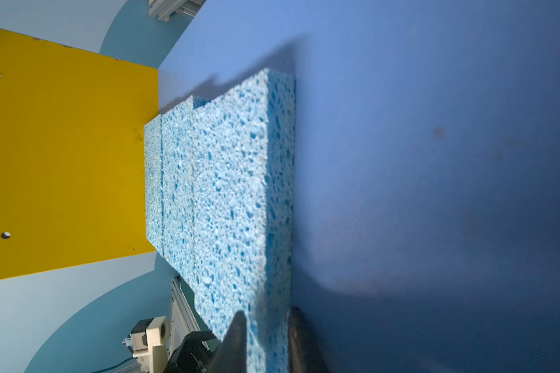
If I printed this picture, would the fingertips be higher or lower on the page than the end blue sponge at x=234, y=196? lower
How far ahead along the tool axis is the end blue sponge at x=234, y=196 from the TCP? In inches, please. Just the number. 1.0
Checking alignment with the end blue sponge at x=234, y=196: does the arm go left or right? left
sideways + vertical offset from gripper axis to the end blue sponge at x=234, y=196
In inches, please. left: 0.4, up: 1.6
